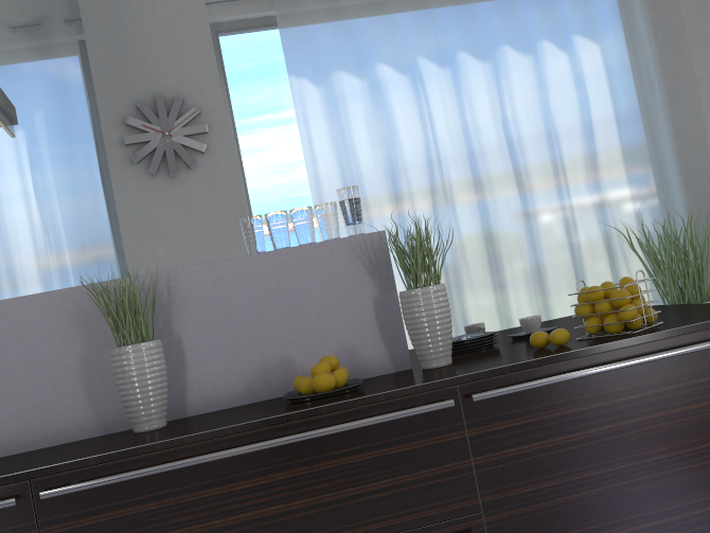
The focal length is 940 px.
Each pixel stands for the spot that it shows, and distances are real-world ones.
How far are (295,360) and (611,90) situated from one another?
4200mm

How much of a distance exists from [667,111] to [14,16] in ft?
14.2

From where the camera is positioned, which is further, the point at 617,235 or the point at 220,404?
the point at 617,235

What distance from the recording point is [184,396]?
2.83 meters

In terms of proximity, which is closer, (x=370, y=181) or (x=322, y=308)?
(x=322, y=308)

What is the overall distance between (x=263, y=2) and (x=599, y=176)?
251 centimetres

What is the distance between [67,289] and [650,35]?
4984 millimetres

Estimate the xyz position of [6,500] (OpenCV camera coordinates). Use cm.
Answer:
(-82, 55, 224)

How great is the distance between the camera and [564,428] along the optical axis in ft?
8.38

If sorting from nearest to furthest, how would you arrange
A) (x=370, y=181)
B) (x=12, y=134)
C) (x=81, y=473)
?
(x=81, y=473), (x=12, y=134), (x=370, y=181)

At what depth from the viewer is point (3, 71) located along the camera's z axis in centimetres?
560

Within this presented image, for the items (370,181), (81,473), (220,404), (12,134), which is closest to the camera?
(81,473)

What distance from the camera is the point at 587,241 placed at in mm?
6268

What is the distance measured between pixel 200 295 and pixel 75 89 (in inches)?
130

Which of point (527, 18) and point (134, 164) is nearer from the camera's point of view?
point (134, 164)

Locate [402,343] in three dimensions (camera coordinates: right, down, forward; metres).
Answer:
(0.15, 0.24, 2.97)

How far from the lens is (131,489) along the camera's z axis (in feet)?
7.66

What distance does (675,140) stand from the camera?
6.48 metres

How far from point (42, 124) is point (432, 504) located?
4.12 m

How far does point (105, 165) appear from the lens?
5881 millimetres

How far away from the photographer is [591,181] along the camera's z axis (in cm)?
626

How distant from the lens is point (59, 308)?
9.13 ft

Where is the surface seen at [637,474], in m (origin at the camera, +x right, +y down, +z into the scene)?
(0.78, 0.57, 2.59)
